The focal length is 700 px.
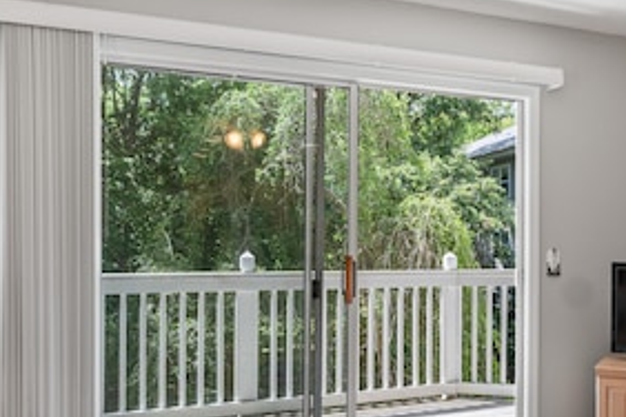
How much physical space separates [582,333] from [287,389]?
1657mm

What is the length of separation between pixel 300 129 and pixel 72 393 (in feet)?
4.93

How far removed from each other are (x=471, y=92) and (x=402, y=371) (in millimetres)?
2086

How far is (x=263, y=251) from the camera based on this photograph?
11.1 ft

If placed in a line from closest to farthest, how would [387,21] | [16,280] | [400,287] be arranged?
[16,280], [387,21], [400,287]

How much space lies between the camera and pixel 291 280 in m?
3.41

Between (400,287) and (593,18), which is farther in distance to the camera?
(400,287)

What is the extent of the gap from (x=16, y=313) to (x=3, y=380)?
26cm

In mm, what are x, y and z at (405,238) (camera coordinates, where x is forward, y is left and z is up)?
(4944, -670, -216)

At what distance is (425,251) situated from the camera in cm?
495

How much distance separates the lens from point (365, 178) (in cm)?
420

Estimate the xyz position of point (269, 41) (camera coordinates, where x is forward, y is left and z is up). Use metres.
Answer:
(3.24, 0.17, 0.74)

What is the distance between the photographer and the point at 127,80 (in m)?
3.28

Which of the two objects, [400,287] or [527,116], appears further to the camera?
[400,287]

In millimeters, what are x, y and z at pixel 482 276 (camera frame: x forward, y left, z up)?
(4893, -1229, -489)

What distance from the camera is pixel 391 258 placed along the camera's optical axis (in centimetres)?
486

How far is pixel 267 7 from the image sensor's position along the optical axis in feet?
10.9

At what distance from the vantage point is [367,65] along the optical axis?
134 inches

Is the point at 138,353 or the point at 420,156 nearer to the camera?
the point at 138,353

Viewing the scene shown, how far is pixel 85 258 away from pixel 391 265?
7.69 ft

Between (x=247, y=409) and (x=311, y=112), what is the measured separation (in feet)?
4.78

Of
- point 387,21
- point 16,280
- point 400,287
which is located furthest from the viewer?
point 400,287

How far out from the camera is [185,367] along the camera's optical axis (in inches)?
135
